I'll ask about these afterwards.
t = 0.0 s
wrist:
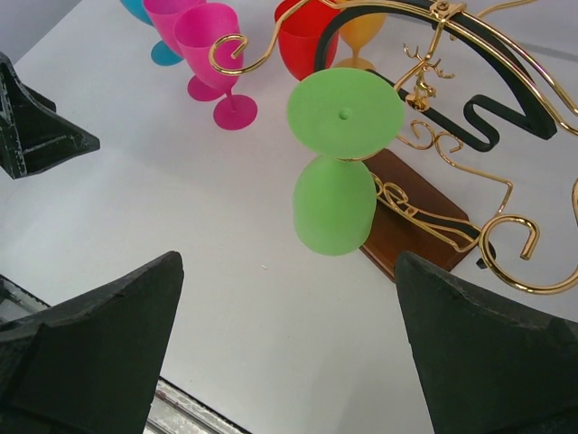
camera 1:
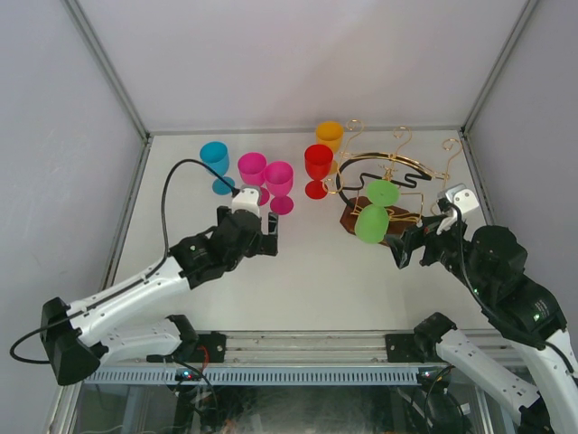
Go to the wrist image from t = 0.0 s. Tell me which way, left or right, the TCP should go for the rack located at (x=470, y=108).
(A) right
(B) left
(A)
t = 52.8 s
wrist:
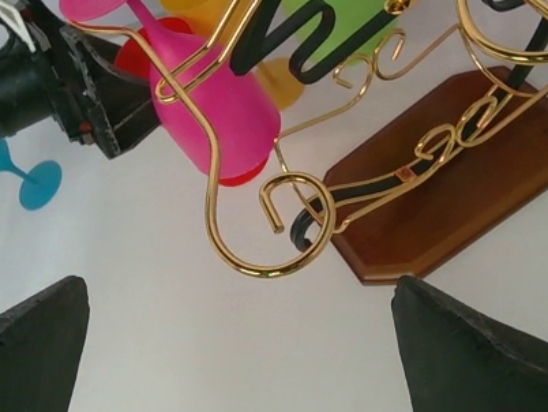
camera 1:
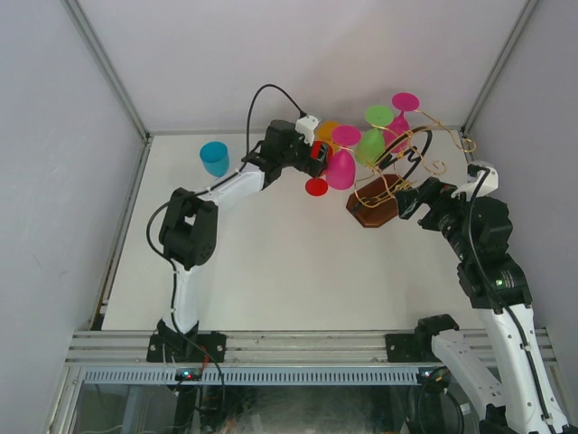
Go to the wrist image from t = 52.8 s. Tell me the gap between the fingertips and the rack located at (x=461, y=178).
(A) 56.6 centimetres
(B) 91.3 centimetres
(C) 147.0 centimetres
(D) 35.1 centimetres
(D)
